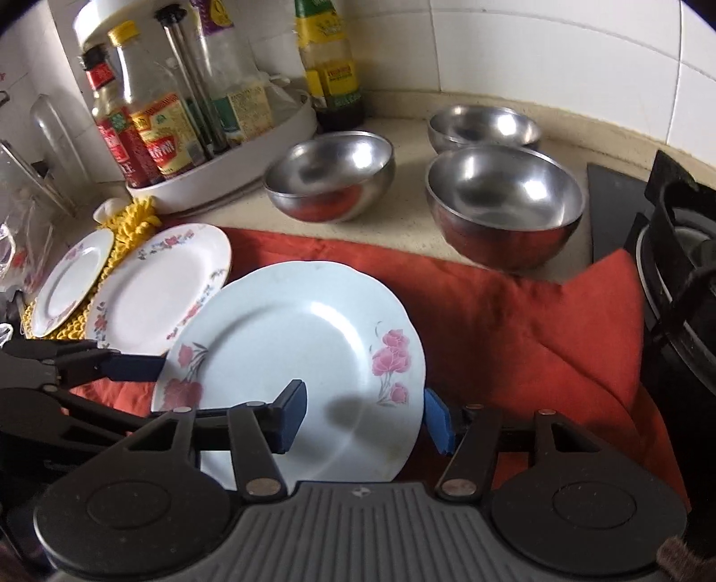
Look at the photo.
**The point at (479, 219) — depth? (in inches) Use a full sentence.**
In camera coordinates, the point at (479, 219) has a depth of 9.0 inches.

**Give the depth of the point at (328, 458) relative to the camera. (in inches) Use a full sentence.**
The point at (328, 458) lies at roughly 5.3 inches from the camera.

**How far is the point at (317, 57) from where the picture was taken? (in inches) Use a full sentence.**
The distance from the camera to the point at (317, 57) comes out to 13.2 inches.

